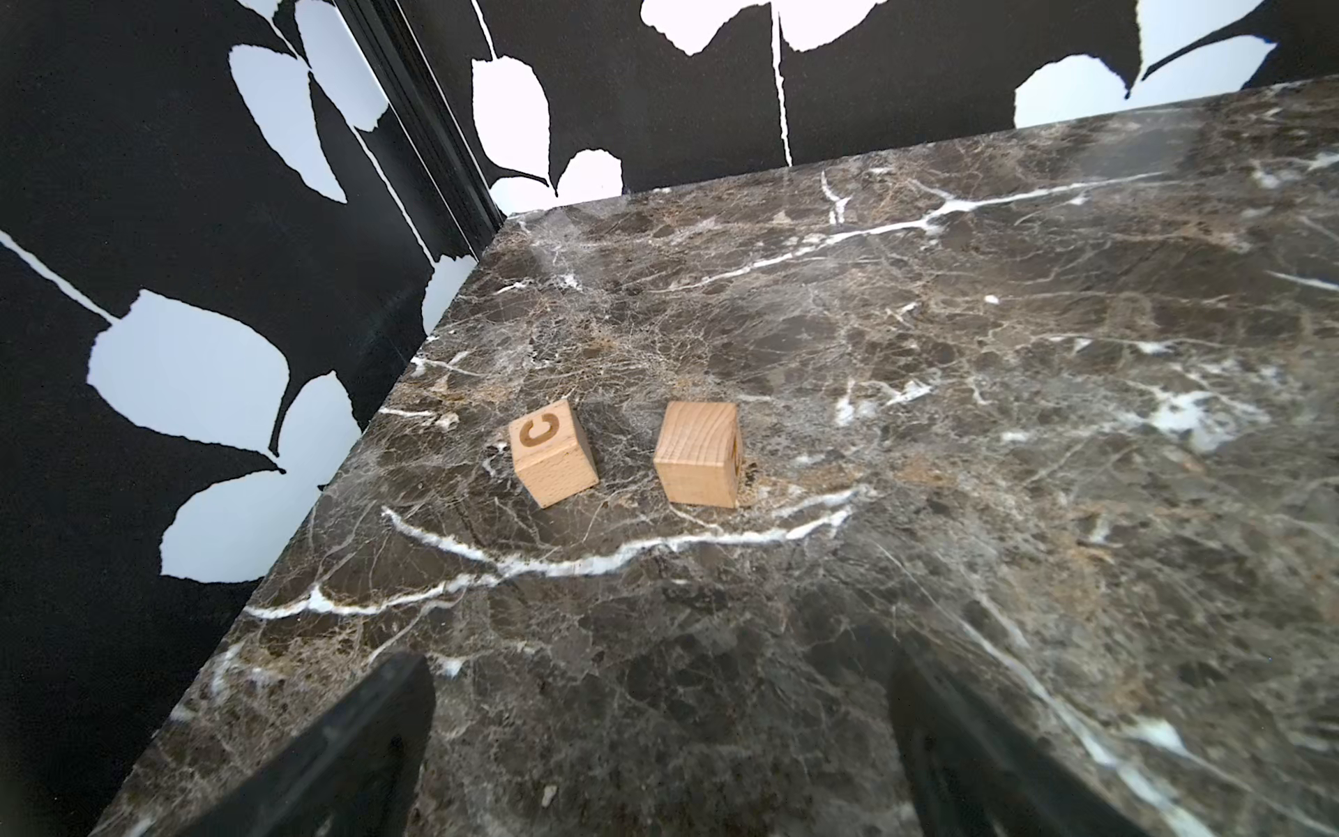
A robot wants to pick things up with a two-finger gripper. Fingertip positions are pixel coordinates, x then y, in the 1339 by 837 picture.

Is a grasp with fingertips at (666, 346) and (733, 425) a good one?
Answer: No

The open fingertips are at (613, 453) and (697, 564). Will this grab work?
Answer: No

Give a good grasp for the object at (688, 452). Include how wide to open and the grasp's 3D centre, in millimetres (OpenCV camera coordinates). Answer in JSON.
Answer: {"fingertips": [[649, 464], [767, 472]], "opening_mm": 52, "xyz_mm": [20, 24, 201]}

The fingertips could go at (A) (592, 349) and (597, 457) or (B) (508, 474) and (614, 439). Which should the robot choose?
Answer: B

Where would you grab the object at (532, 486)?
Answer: [[510, 486], [615, 444]]

